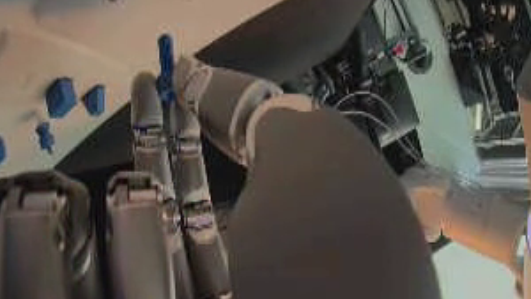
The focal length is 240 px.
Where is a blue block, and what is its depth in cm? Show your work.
Position in the image: (62, 98)
Edges: (61, 78), (61, 117)
Size in the image = 117 - 78 = 39 px
Real size ≈ 2.2 cm
Distance from the camera = focal length × real size / size in the image = 240 × 2.2 / 39 = 13.5 cm
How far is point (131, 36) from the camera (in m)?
0.152
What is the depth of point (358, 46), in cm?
53.7
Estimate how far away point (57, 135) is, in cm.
22.2
